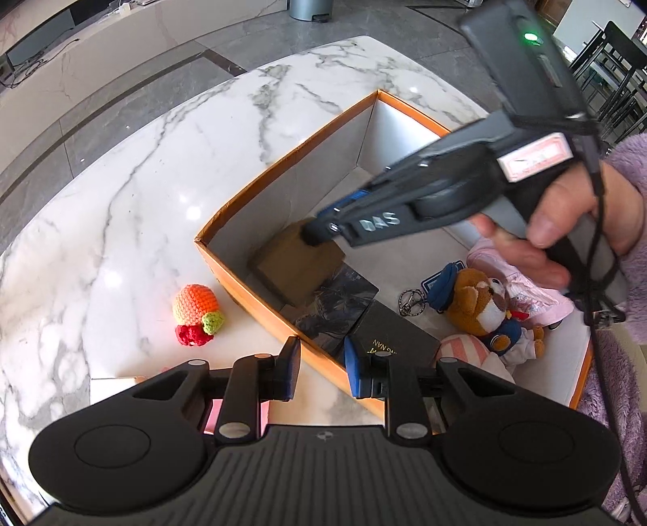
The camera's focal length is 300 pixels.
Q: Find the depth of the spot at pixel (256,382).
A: 8.3 cm
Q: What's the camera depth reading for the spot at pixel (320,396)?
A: 24.2 cm
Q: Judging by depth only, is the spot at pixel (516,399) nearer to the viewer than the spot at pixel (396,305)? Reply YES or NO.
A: YES
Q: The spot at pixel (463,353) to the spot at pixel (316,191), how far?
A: 19.3 cm
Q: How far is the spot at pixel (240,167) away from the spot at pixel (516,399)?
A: 33.0 cm
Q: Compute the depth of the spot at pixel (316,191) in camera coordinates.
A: 27.9 cm
